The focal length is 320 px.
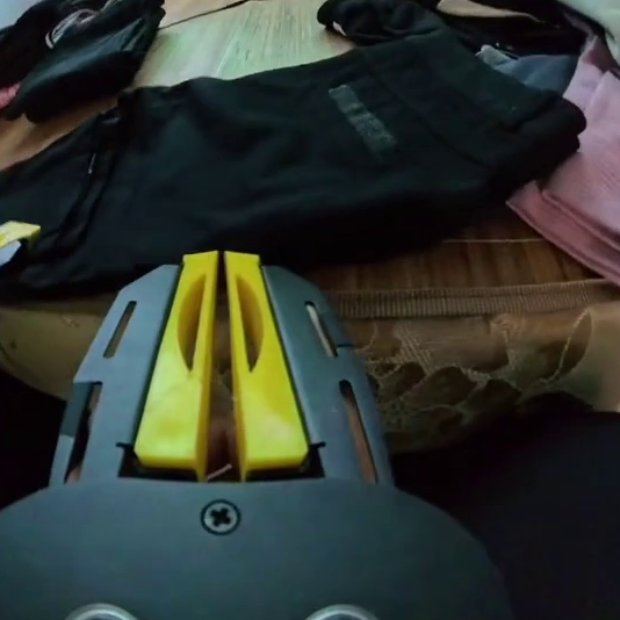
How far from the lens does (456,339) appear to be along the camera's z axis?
0.622 ft

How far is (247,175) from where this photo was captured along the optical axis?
23.3 centimetres

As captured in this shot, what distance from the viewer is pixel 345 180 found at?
0.695ft

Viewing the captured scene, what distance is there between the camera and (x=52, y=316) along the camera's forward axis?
0.744 feet

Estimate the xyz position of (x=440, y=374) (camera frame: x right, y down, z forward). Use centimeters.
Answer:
(8.4, 4.1, 20.2)

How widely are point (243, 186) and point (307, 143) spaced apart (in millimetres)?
63

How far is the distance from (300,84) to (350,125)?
0.332 feet

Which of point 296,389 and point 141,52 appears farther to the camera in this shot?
point 141,52

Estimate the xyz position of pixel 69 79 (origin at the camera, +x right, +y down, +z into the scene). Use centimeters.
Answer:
(-40.4, -40.8, 36.8)

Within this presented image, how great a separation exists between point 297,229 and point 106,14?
2.510 ft

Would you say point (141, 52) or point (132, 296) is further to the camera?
point (141, 52)

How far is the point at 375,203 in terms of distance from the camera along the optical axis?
183mm

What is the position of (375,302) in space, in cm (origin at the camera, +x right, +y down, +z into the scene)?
(3.9, -0.4, 19.3)

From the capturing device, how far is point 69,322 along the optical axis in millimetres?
225

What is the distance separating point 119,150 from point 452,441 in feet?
1.434

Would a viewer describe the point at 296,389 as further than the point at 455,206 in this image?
No

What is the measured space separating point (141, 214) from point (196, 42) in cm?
49.0

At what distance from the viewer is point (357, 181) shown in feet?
0.681

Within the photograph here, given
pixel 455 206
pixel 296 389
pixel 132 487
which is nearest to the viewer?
pixel 132 487

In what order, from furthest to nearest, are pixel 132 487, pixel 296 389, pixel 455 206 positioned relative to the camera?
pixel 455 206 > pixel 296 389 > pixel 132 487

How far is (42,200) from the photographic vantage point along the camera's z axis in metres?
0.277

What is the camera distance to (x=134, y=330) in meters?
0.079

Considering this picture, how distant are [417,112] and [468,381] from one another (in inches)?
7.81
